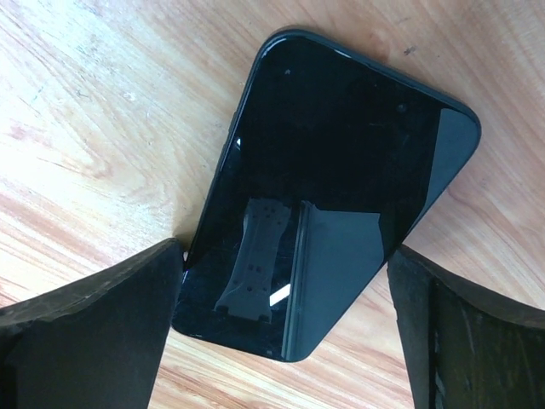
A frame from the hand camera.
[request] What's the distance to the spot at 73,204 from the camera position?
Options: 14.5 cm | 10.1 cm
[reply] 14.5 cm
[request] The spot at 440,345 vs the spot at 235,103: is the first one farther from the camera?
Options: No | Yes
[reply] No
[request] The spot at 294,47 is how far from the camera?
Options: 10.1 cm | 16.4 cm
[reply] 10.1 cm
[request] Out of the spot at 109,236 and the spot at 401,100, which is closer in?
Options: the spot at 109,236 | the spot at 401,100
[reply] the spot at 401,100
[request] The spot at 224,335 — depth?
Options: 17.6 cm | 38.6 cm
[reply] 17.6 cm
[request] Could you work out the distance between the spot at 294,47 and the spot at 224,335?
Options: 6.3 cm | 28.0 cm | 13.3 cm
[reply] 13.3 cm
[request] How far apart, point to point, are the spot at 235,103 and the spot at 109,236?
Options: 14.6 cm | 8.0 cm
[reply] 8.0 cm
